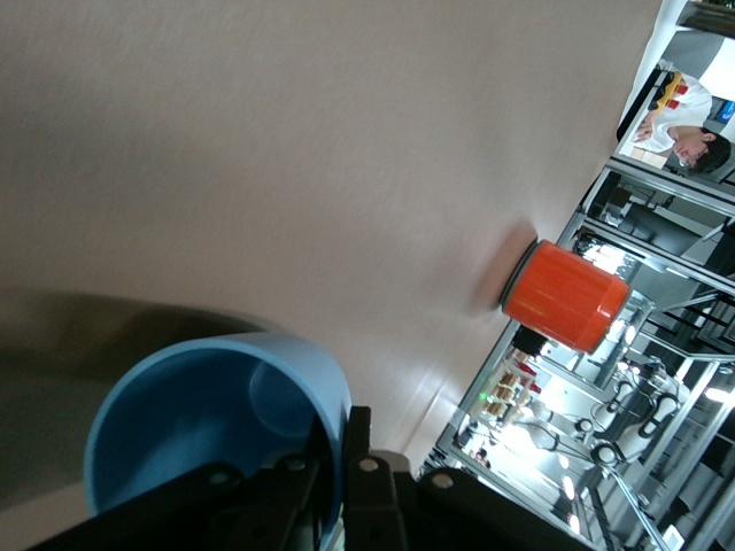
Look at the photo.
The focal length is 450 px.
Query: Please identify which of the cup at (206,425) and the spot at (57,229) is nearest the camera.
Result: I'd say the spot at (57,229).
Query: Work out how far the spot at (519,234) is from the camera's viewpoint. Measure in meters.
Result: Roughly 0.736 meters from the viewpoint.
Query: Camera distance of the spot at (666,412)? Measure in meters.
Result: 2.241 meters, roughly.
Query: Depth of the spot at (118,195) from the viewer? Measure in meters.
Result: It's 0.124 meters away.
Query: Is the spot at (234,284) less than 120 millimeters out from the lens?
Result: nope
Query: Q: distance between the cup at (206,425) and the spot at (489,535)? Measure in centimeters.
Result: That's roughly 12.8 centimeters.
